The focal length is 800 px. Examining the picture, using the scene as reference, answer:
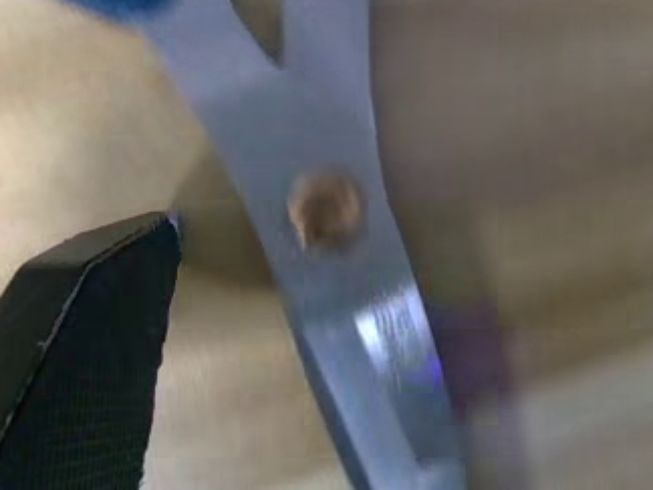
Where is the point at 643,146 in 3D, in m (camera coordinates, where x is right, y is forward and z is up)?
(0.045, 0.110, 0.014)

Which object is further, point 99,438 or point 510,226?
point 510,226

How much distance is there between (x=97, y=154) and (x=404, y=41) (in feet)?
0.14

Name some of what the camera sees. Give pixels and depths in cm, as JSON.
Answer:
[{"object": "dark blue-handled scissors", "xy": [311, 188], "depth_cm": 10.2}]

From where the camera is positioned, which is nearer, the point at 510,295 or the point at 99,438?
the point at 99,438

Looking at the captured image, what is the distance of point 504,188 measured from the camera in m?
0.11

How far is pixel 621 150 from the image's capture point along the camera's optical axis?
110 millimetres

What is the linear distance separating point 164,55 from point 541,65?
0.05 metres

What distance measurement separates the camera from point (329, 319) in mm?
106

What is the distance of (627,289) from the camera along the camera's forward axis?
0.11 m

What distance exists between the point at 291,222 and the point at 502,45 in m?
0.04

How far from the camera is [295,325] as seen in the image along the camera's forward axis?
0.348 feet

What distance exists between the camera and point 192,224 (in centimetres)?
10.5

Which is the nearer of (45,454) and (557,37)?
(45,454)

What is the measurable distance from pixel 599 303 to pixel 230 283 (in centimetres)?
5.2

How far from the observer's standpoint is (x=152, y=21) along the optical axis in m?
0.10

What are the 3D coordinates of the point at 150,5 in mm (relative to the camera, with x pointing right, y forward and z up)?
(-21, 96, 29)

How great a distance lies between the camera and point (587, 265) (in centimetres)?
11.2
